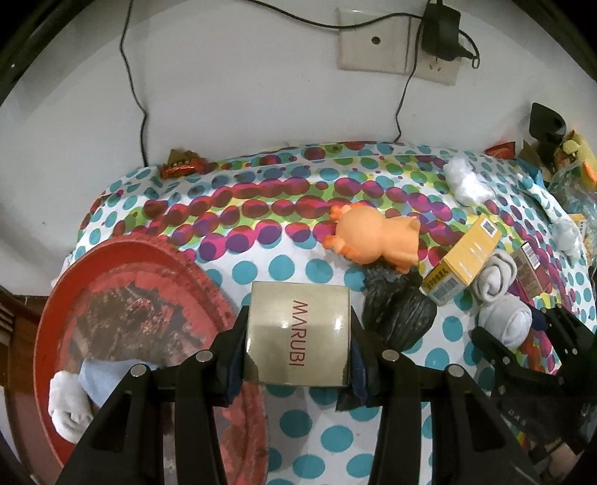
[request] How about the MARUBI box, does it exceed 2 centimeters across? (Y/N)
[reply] Y
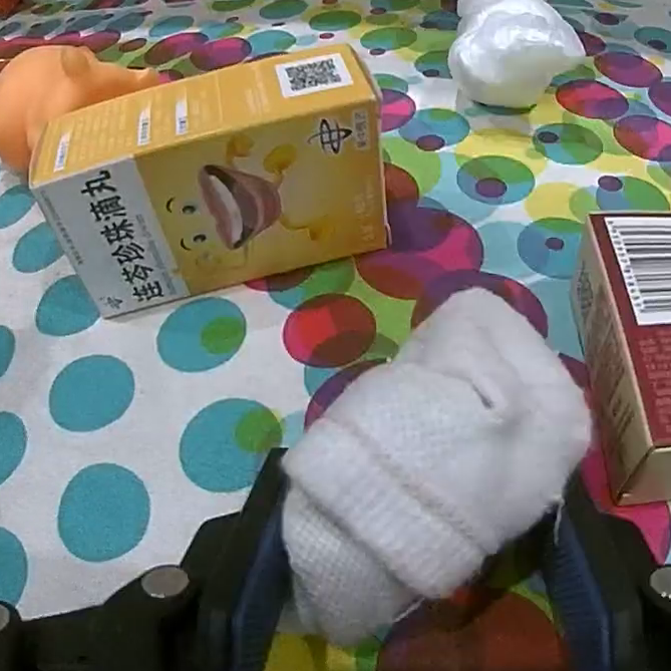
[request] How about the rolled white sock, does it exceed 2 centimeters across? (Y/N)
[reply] Y
